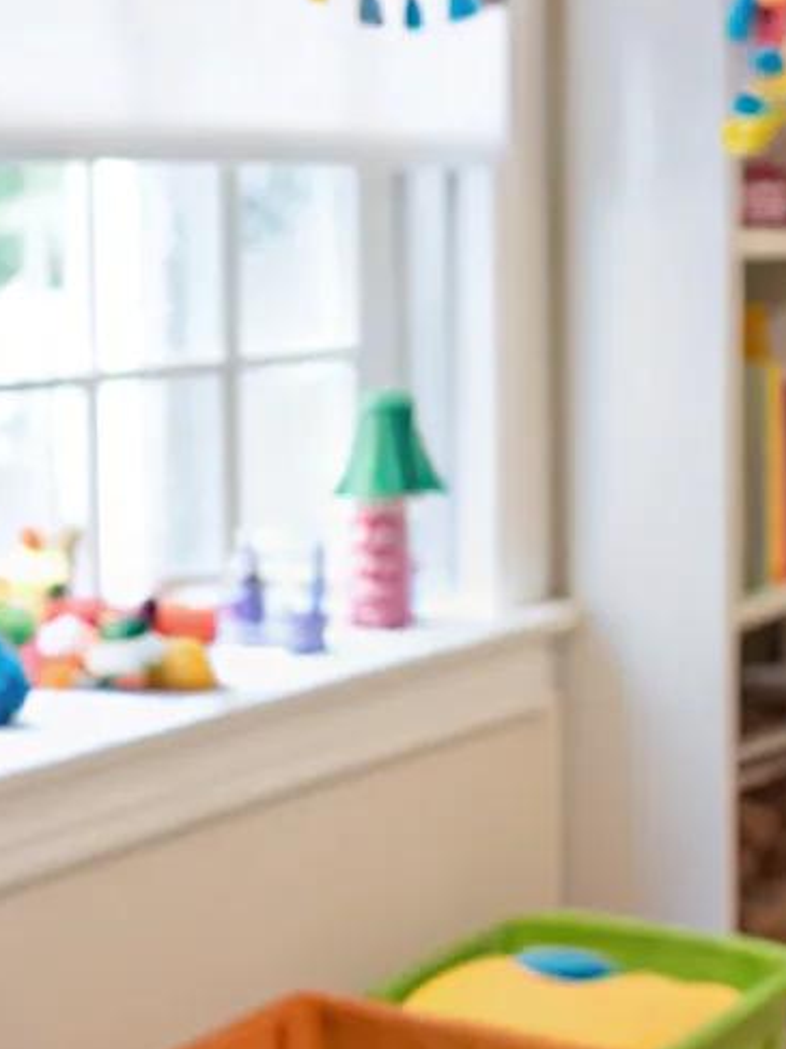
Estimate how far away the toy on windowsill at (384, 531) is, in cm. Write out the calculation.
Edges: (410, 396), (357, 630)
Actual span ≈ 27.3 cm
Span in pixels = √((410 - 357)² + (630 - 396)²) = 240 px
Focal length ≈ 2540 px
Depth = focal length × actual span / span in pixels = 2540 × 27.3 / 240 = 288.9 cm
